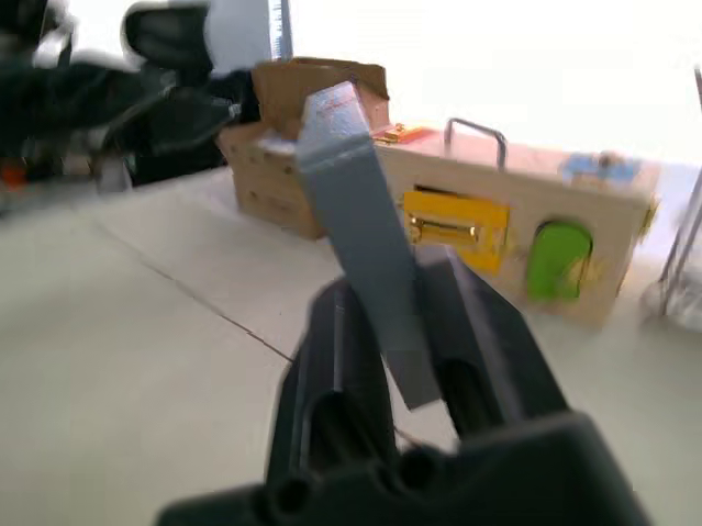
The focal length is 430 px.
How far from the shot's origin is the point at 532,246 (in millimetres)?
419

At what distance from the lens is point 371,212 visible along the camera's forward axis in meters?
0.081

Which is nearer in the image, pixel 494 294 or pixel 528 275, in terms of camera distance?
pixel 494 294

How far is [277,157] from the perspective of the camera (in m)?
0.571

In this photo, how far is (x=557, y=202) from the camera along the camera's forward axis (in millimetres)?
391

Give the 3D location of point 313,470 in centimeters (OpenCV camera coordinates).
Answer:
(-0.6, 3.2, 6.6)

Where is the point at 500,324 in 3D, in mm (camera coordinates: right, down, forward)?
(24, 10, 69)

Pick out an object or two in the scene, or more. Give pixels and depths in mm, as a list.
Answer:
- lid (353, 214): 81 mm

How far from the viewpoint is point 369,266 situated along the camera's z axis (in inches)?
3.30

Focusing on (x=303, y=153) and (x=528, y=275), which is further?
(x=528, y=275)

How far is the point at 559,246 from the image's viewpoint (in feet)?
1.306

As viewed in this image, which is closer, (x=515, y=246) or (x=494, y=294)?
(x=494, y=294)

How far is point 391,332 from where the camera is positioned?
0.292 feet

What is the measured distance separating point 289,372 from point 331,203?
31 millimetres

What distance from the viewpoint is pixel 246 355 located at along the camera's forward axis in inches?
15.35

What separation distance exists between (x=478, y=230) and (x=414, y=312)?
377 mm

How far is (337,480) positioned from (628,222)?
15.58 inches

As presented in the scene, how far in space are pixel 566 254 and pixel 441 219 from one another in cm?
12.7
